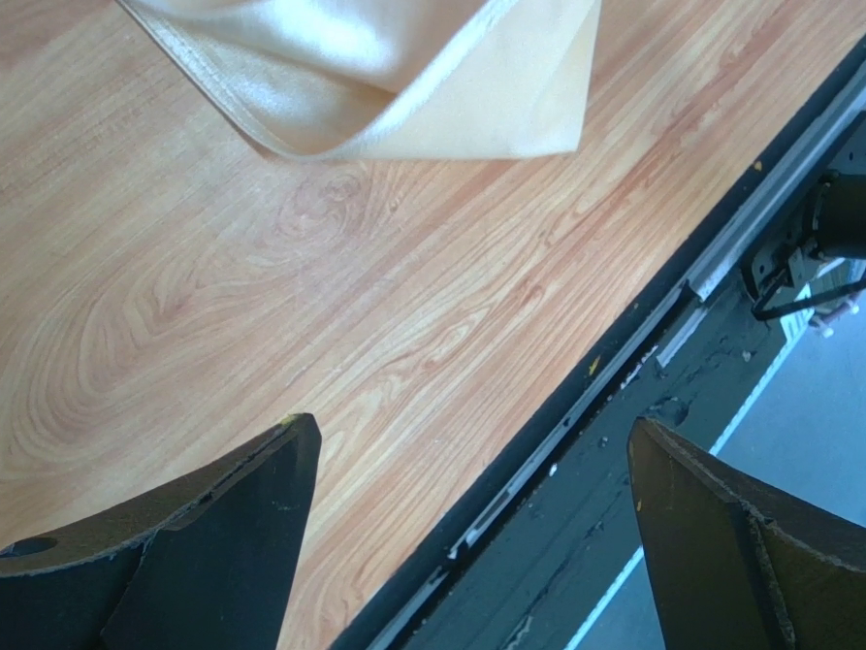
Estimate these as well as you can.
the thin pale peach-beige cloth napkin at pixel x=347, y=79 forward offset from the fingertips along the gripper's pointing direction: 16 centimeters
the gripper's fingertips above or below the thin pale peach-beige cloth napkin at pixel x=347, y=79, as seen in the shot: below
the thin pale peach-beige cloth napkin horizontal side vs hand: left
